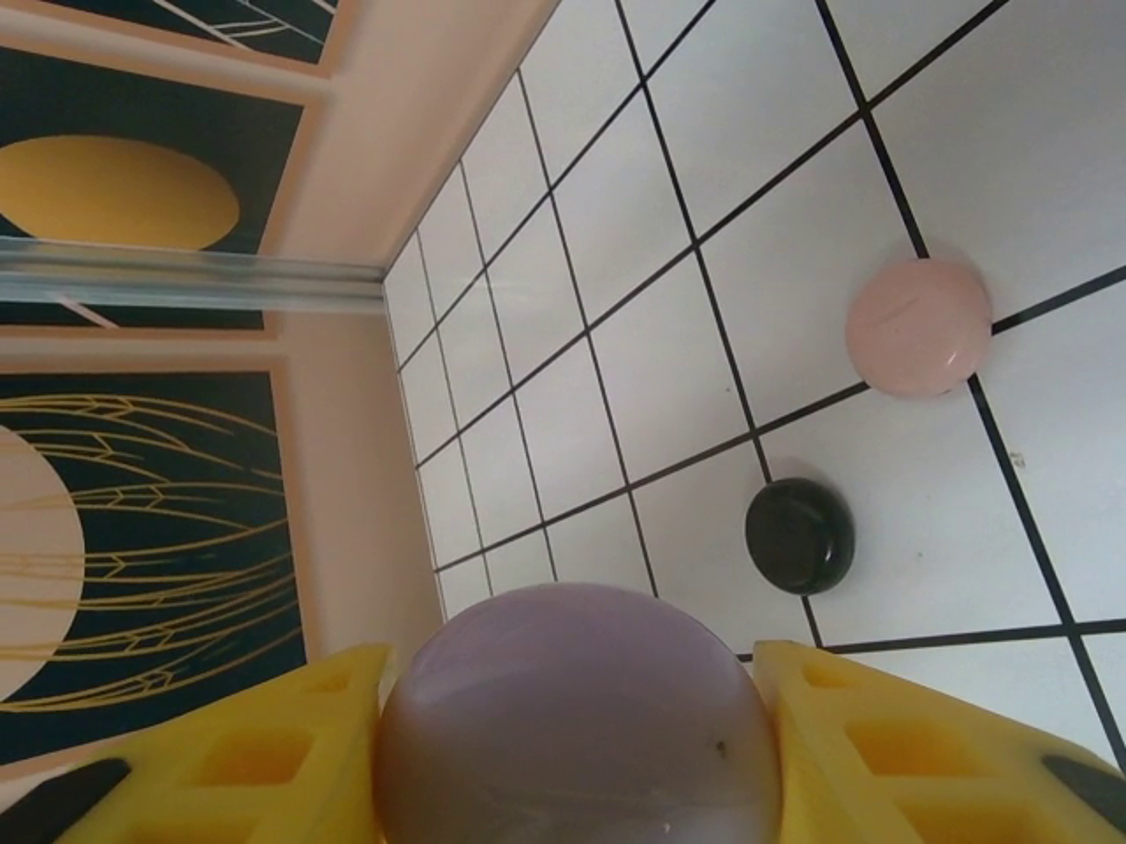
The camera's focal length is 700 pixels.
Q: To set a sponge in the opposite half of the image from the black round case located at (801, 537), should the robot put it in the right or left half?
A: left
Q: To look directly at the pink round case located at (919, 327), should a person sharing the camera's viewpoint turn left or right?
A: right
